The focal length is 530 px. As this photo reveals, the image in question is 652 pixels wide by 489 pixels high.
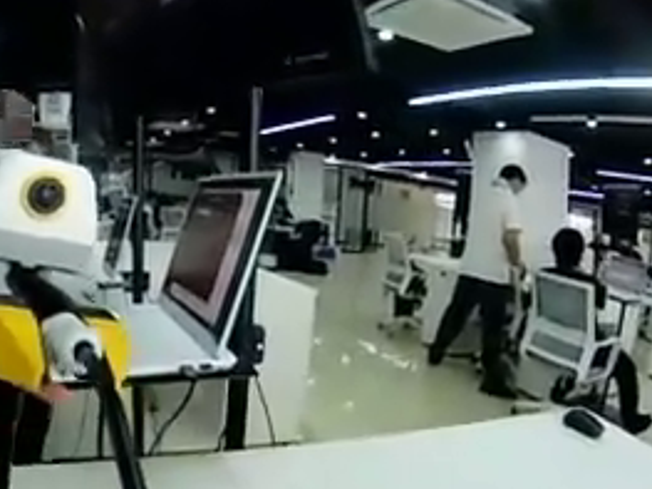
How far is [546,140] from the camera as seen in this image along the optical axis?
6.254m

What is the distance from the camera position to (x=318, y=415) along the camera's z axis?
2.835 meters

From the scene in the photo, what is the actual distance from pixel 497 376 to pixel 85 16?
361.8 cm

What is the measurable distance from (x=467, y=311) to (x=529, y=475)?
132.95 inches

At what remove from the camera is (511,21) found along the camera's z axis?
10.128 ft

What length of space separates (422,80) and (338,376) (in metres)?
3.359

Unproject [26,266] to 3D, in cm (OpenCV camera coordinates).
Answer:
(-16.6, 0.7, 25.9)

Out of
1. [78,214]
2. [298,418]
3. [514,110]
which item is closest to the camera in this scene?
[78,214]

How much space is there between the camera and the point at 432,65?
4982 mm

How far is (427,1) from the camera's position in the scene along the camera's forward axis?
299.8cm

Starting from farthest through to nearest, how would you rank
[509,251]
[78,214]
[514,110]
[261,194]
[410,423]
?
[514,110] > [509,251] > [410,423] > [261,194] > [78,214]

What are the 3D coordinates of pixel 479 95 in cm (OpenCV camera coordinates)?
(168.8, -162.2, 526.7)

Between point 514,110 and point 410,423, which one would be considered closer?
point 410,423

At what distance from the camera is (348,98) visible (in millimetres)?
5948

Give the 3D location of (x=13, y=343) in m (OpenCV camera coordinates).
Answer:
(-0.118, 0.034, 0.171)

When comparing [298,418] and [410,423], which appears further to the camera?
[410,423]

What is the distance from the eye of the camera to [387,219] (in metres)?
6.058

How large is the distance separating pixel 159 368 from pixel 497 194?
3619 millimetres

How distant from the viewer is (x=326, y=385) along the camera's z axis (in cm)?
335.7

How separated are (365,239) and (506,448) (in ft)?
17.126

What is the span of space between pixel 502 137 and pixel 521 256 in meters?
3.062

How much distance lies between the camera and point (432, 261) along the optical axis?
456.7 cm

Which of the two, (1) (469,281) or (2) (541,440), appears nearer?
(2) (541,440)
